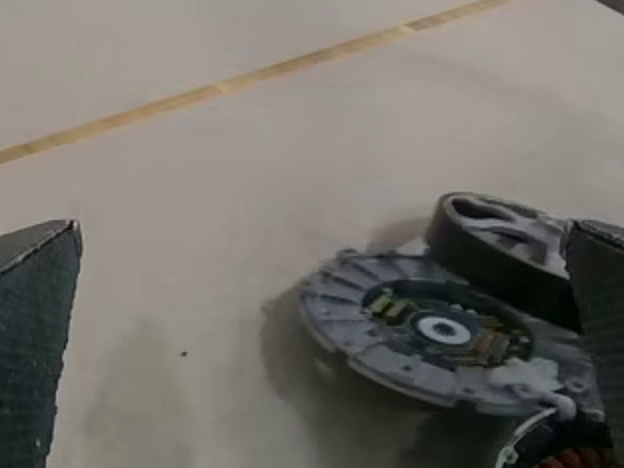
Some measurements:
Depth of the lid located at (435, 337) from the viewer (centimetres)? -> 22.5 centimetres
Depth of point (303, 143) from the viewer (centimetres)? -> 32.2 centimetres
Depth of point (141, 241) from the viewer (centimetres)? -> 24.9 centimetres
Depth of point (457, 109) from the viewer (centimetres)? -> 38.7 centimetres
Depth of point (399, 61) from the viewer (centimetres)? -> 41.5 centimetres
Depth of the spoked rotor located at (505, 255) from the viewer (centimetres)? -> 23.8 centimetres
